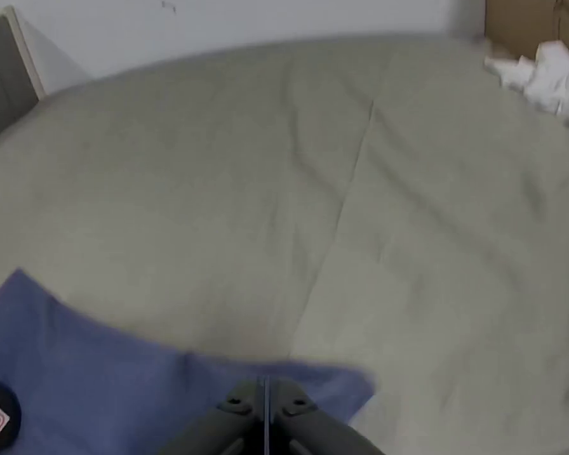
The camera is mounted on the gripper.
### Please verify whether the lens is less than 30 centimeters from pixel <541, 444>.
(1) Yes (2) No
(1) Yes

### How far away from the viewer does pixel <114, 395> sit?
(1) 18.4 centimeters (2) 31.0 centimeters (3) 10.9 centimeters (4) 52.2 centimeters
(1) 18.4 centimeters

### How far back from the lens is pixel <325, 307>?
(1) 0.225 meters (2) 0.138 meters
(1) 0.225 meters

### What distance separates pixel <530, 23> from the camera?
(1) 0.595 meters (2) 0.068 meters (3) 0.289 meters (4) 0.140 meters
(1) 0.595 meters

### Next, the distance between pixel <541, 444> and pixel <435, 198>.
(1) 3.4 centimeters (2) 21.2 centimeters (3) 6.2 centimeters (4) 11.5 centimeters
(2) 21.2 centimeters

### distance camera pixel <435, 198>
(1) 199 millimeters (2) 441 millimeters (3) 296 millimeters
(3) 296 millimeters

